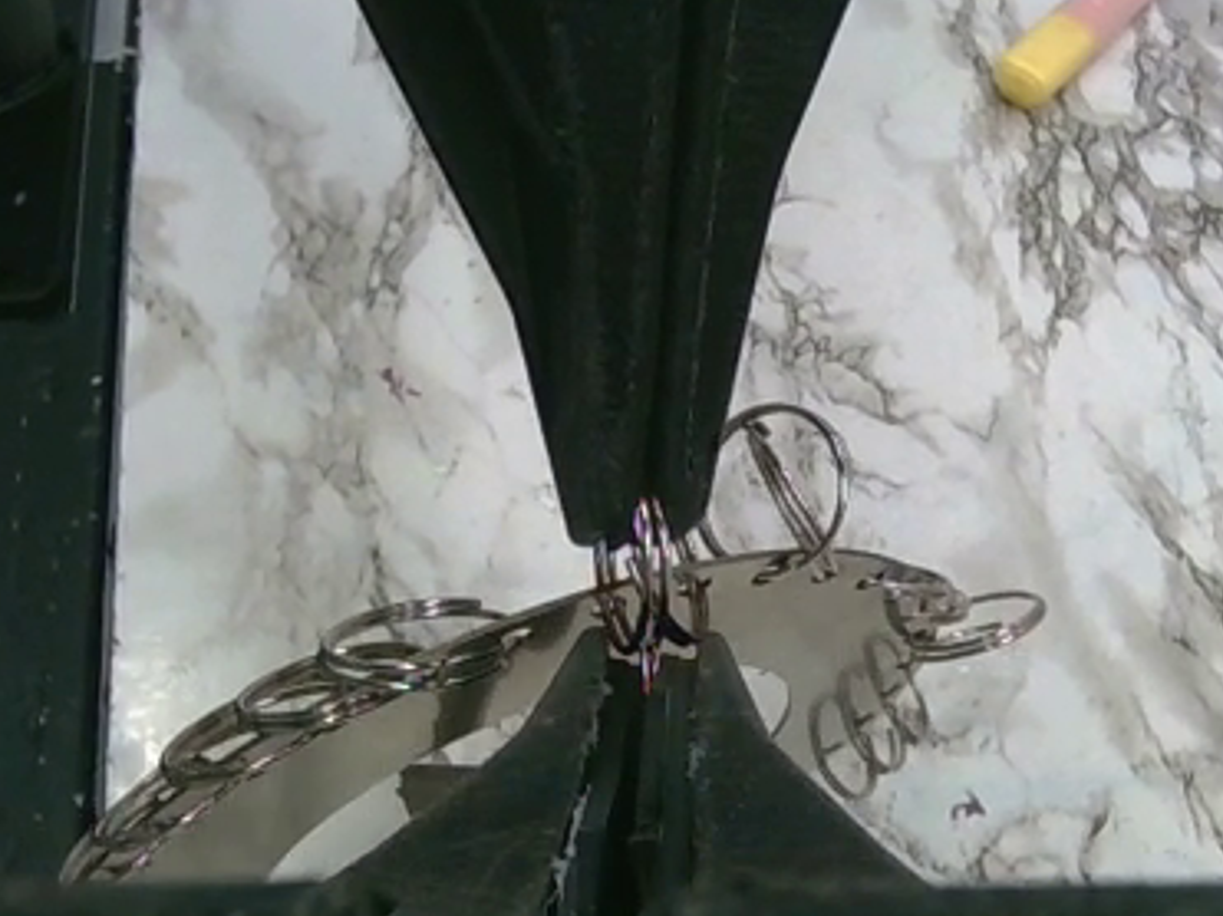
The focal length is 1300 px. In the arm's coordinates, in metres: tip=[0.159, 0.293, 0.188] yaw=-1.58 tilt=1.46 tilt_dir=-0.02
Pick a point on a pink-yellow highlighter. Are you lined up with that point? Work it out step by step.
Pink-yellow highlighter: pixel (1053, 54)
Going straight down, the gripper lands at: (671, 663)
Gap right in the picture ≈ 0.152 m
Gap up in the picture ≈ 0.332 m
Picture right, in the arm's axes = (cos(yaw), sin(yaw)) = (cos(-1.58), sin(-1.58)) = (-0.009, -1.000)
Picture up, in the arm's axes = (-sin(yaw), cos(yaw)) = (1.000, -0.009)
Move = gap right × picture right + gap up × picture up = 0.152 × (-0.009, -1.000) + 0.332 × (1.000, -0.009) = (0.331, -0.155) m
Target = tip + move = (0.159, 0.293) + (0.331, -0.155) = (0.490, 0.138) m
Distance to move = √(0.331² + (-0.155)²) = 0.365 m
Lined up (within 0.02 m)? 0.365 ≥ 0.02, so no
